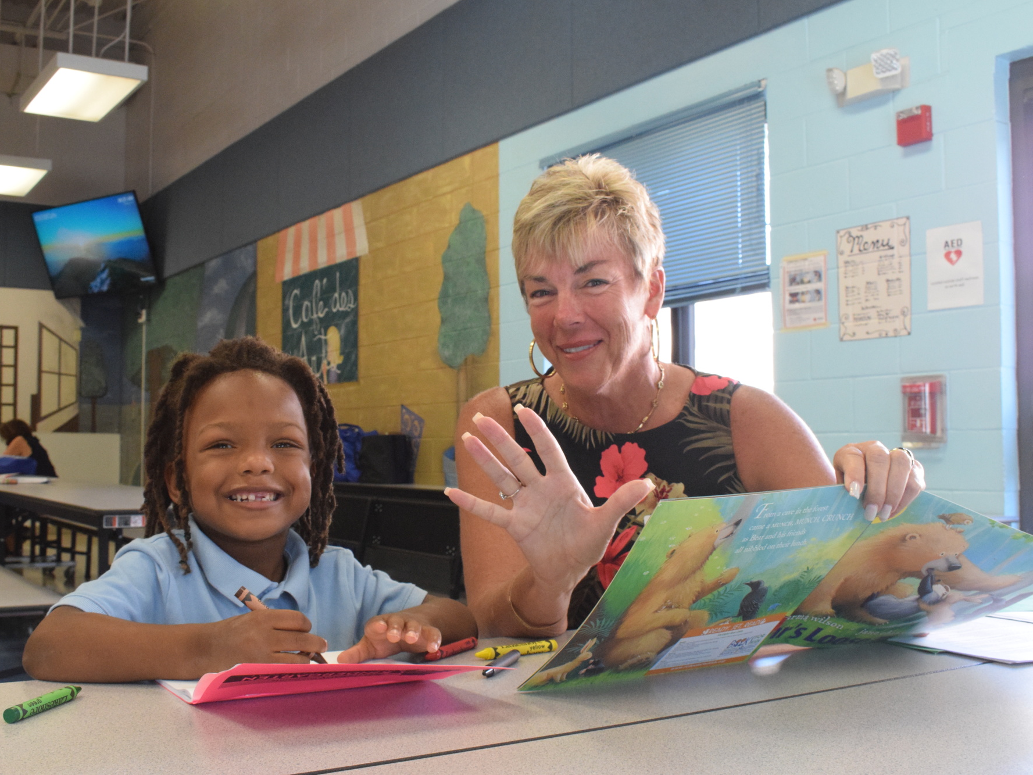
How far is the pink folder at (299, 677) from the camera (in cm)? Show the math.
Edges: (179, 698), (480, 667)
Physical size ≈ 27.3 cm
Size in pixels = sqrt((480 - 179)^2 + (698 - 667)^2) = 303 px
Focal length ≈ 930 px
Distance = focal length * physical size / size in pixels = 930 * 27.3 / 303 = 83.8 cm
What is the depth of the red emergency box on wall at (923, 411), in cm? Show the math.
Edges: (923, 375), (923, 448)
Physical size ≈ 21.6 cm
Size in pixels = 448 - 375 = 73 px
Distance = focal length * physical size / size in pixels = 930 * 21.6 / 73 = 275.2 cm
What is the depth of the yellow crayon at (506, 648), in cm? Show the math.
Edges: (475, 655), (557, 643)
Physical size ≈ 9.5 cm
Size in pixels = sqrt((557 - 475)^2 + (655 - 643)^2) = 83 px
Distance = focal length * physical size / size in pixels = 930 * 9.5 / 83 = 106.4 cm
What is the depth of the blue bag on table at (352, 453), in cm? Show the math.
Edges: (355, 424), (355, 482)
Physical size ≈ 32.6 cm
Size in pixels = 482 - 424 = 58 px
Distance = focal length * physical size / size in pixels = 930 * 32.6 / 58 = 522.7 cm
